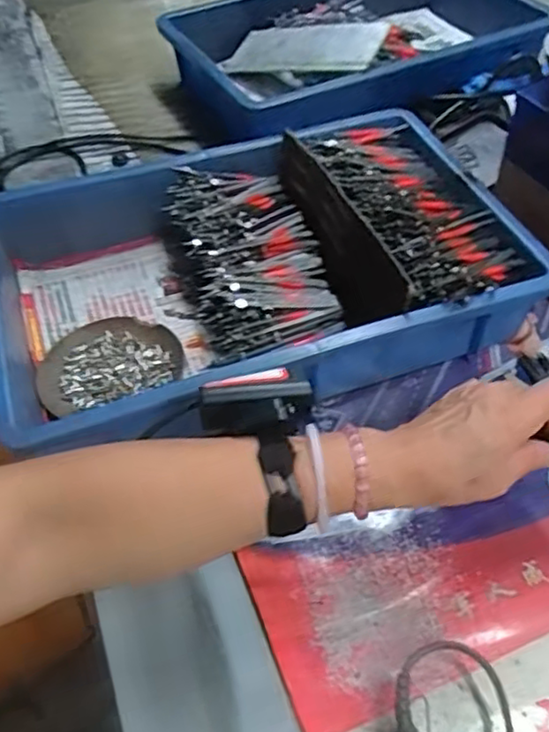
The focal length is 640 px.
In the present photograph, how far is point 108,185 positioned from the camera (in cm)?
61.0

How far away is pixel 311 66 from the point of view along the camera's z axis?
2.568 ft

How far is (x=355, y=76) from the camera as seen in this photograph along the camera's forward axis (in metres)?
0.72

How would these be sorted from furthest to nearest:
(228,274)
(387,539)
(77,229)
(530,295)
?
(77,229), (228,274), (530,295), (387,539)

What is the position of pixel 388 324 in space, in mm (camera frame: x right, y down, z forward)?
(85, -29, 467)

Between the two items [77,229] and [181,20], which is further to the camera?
[181,20]

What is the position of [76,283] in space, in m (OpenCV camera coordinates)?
(-0.187, -0.077, 0.631)

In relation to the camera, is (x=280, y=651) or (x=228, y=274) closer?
(x=280, y=651)

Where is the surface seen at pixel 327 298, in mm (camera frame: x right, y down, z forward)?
(47, -57, 553)

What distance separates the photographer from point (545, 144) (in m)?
0.54

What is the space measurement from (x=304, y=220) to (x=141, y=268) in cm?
16.9

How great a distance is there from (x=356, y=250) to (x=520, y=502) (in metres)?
0.26

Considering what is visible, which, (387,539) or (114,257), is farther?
(114,257)

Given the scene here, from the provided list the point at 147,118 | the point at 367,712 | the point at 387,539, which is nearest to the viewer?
the point at 367,712

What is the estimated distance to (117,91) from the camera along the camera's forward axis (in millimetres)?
898

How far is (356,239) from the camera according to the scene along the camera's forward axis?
568 millimetres

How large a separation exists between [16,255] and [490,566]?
20.03 inches

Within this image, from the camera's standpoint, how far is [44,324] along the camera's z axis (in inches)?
23.17

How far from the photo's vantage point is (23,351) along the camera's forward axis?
21.61 inches

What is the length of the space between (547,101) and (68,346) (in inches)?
17.36

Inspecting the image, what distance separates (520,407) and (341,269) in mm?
248

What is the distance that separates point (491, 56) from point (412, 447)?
1.953 feet

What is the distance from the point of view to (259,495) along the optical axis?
0.35 metres
